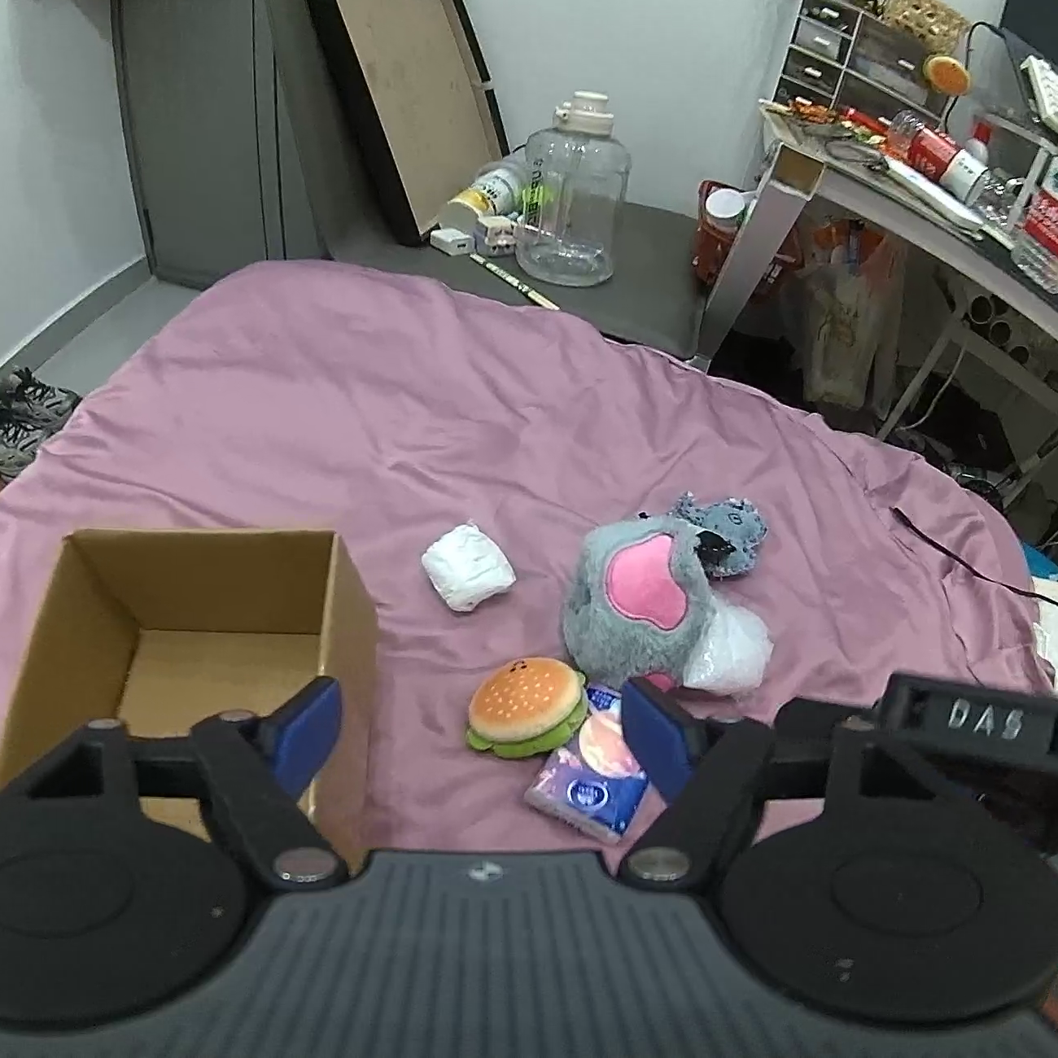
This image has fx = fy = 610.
- the burger plush width, estimated: 5.8 cm.
- distance the burger plush near (528, 706) to the purple bedspread near (388, 409): 25.6 cm.
- the burger plush depth estimate: 28.0 cm.
- the purple bedspread z-depth: 44.1 cm.
